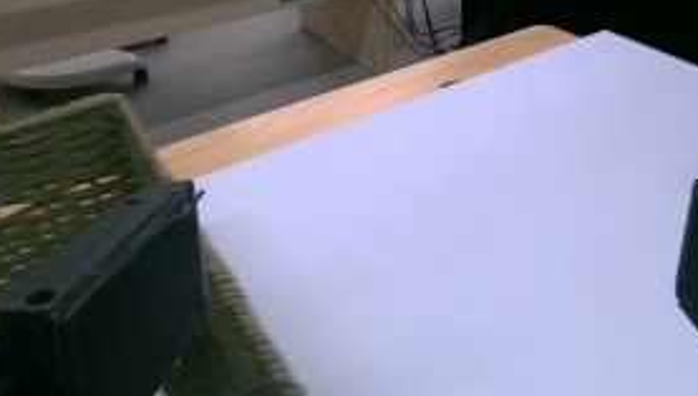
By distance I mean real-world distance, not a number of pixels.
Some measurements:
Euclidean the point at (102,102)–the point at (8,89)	1772 mm.
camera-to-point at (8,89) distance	1809 mm.
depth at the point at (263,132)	562 mm.
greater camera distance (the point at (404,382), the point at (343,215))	The point at (343,215).
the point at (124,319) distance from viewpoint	73 mm.
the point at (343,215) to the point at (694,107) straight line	398 mm.
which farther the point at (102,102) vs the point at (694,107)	The point at (694,107).
